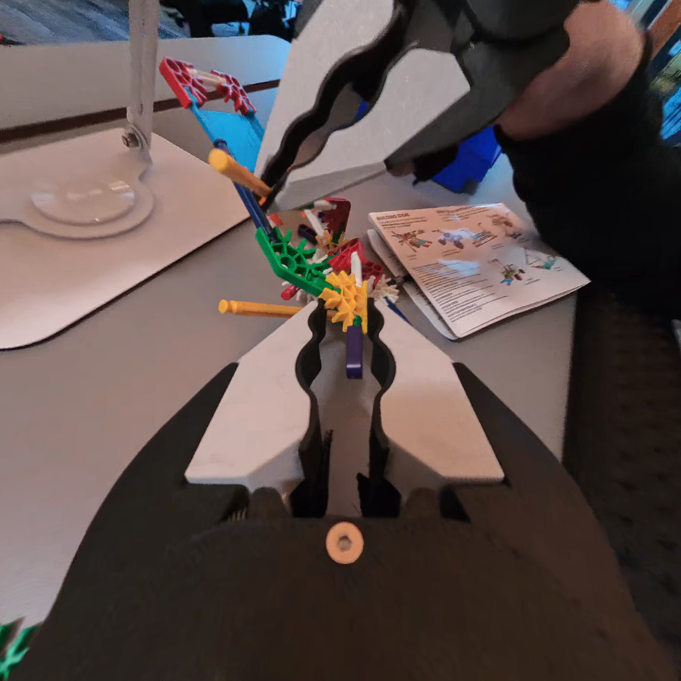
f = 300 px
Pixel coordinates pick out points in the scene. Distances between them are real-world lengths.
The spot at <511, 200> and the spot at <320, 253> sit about 37.4 cm from each other.
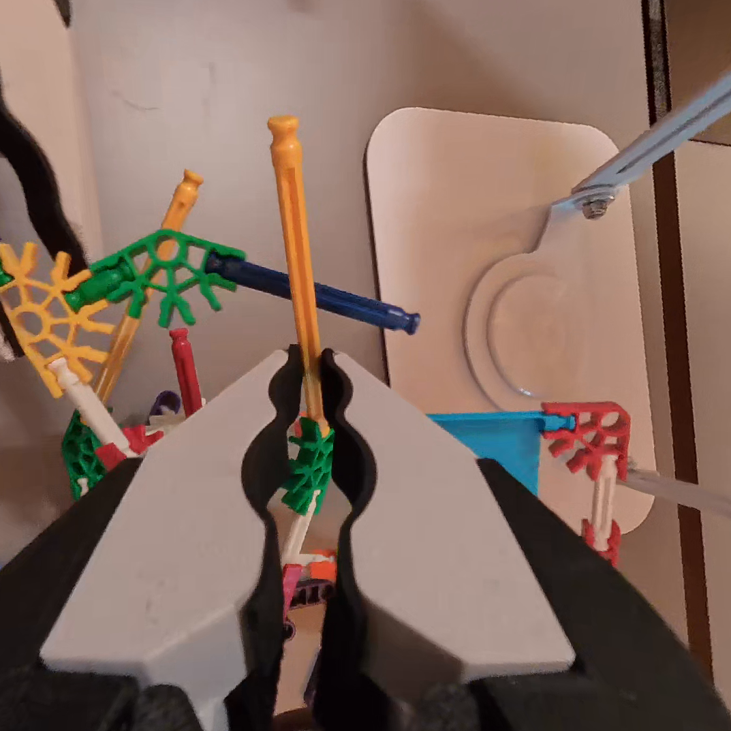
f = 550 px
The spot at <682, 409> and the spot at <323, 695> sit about 27.0 cm from each other.
